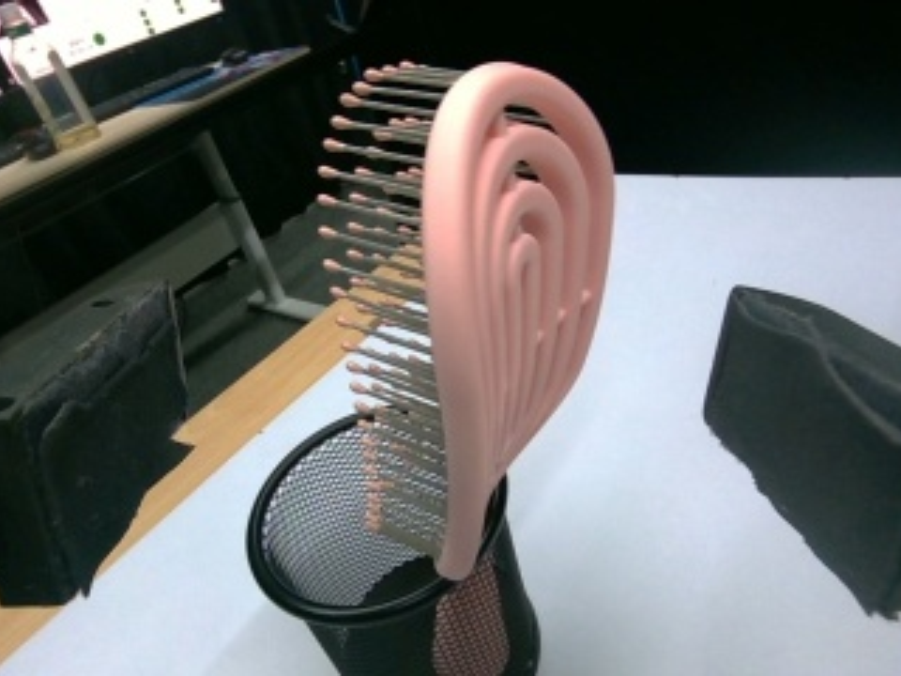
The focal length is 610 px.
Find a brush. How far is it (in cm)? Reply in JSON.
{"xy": [474, 190], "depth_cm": 9.1}
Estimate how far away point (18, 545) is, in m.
0.068
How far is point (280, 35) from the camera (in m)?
2.175
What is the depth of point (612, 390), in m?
0.352
